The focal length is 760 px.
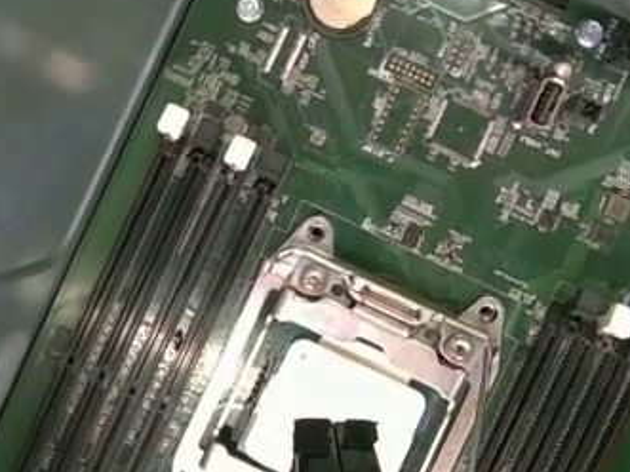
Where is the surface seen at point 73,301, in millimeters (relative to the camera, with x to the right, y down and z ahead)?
(-73, 20, 228)

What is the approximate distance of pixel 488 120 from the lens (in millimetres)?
223

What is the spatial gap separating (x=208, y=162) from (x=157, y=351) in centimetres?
5.8

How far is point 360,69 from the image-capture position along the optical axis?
0.22 metres

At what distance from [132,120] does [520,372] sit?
0.14m

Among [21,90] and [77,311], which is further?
[77,311]

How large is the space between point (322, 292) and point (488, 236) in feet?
0.17

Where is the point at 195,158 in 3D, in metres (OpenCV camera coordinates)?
(-0.034, -0.022, 0.212)

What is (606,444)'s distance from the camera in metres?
0.23

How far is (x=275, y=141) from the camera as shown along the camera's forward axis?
22.3cm

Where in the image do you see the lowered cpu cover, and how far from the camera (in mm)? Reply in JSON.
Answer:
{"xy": [379, 311], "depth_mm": 222}

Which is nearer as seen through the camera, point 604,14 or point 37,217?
point 37,217

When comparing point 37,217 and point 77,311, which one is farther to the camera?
point 77,311

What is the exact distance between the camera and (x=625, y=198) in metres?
0.22

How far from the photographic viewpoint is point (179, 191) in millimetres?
220

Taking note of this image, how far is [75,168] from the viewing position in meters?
0.20

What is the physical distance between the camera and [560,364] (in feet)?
0.74

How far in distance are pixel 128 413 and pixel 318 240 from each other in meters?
0.08
